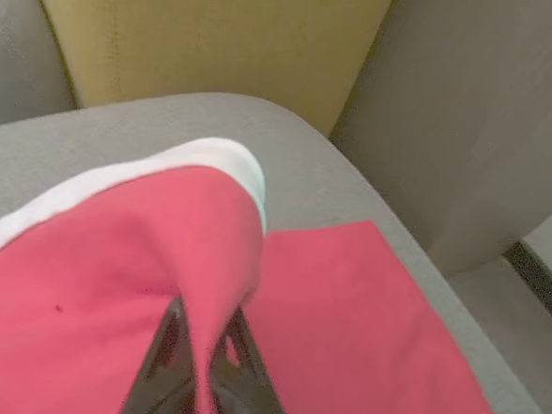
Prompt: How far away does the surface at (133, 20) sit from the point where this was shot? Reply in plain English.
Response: Looks like 37.6 centimeters.

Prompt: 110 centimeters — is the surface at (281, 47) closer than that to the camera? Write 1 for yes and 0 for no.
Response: 1

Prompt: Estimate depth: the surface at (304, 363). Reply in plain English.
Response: Around 19.4 centimeters.

